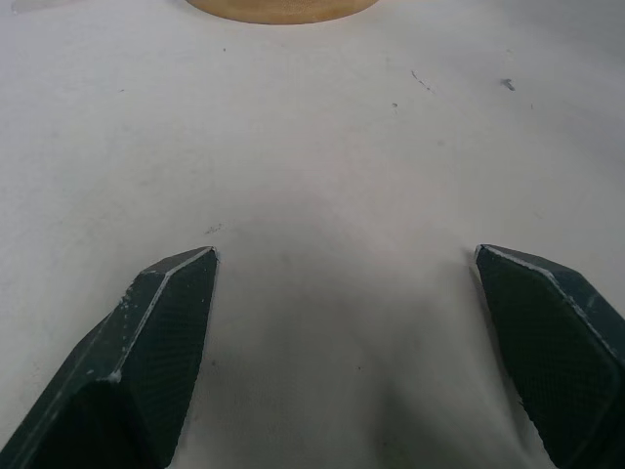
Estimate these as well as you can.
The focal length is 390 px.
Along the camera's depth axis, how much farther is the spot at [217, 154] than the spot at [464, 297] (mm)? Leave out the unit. 32
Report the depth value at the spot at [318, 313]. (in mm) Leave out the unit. 97
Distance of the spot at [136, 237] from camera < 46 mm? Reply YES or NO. NO
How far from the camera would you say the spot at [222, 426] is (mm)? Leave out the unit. 82
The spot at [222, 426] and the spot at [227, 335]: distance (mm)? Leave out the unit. 21
